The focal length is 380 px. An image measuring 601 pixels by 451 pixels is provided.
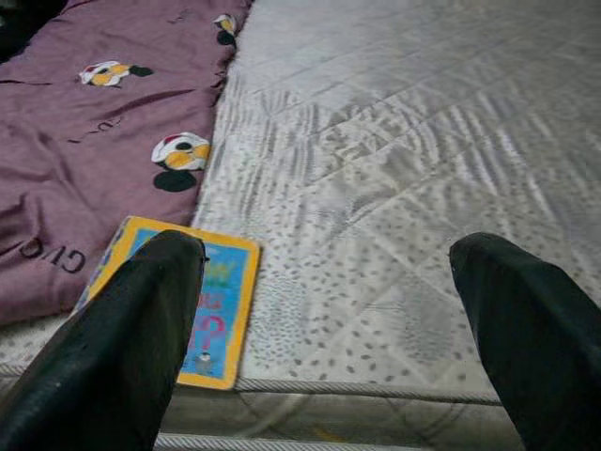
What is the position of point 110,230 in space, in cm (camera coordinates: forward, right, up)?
(44.9, -22.4, -0.8)

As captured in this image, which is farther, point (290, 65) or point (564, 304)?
point (290, 65)

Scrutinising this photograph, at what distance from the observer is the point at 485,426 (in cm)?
35.6

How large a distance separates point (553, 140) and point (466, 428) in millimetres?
506

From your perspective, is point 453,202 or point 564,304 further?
point 453,202

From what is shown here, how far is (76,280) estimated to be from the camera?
40.3 centimetres

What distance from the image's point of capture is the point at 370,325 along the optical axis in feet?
1.335

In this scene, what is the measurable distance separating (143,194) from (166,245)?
18.63 inches

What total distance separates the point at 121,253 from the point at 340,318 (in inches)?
9.95

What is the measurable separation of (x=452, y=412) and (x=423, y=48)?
0.797 metres

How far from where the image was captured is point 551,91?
0.754m

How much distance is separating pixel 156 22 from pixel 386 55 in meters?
0.551

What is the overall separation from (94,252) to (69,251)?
0.024 metres

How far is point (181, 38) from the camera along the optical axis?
2.795 ft

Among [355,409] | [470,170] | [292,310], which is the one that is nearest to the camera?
[355,409]

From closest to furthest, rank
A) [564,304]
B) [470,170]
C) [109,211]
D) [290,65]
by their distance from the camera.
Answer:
1. [564,304]
2. [109,211]
3. [470,170]
4. [290,65]

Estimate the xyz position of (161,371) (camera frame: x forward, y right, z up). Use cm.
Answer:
(7.4, -2.7, -2.8)

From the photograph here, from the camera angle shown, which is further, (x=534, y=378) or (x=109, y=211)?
(x=109, y=211)

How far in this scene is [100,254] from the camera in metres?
0.425

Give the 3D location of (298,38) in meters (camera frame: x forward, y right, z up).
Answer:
(0.925, -0.009, 0.448)

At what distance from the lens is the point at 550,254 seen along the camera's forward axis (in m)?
0.470

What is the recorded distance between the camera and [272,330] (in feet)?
1.325

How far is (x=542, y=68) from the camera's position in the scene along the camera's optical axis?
0.824 metres
